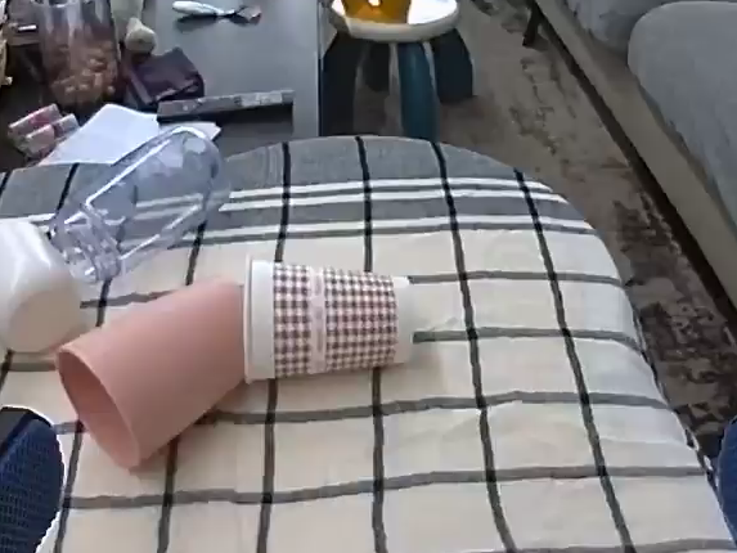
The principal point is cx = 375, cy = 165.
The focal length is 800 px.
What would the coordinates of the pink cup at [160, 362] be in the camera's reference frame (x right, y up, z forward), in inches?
[-4.5, -3.5, 14.9]
